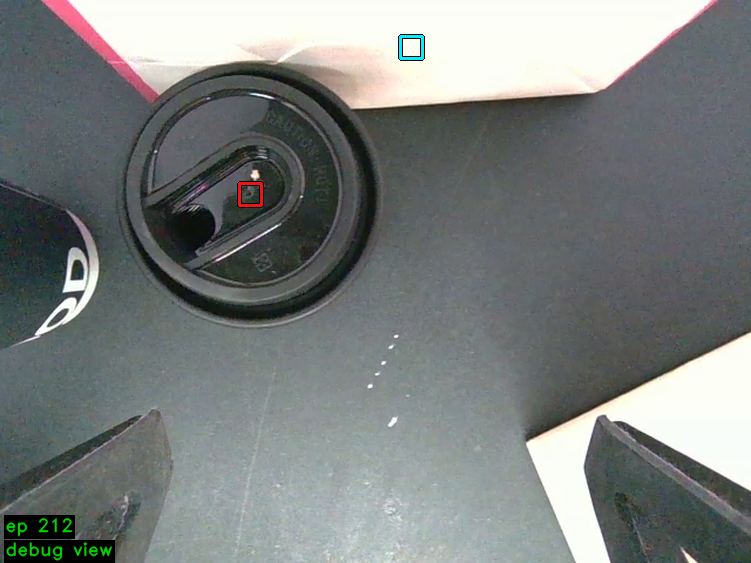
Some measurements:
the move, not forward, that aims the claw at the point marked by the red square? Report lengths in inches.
1.6 inches to the left / 1.4 inches up
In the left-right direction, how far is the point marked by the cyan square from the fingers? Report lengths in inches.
0.4 inches to the right
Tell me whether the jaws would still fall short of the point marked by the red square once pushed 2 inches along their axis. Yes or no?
yes
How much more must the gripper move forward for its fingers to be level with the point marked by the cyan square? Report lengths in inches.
about 4.3 inches
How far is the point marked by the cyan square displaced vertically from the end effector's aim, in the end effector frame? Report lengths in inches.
3.0 inches up
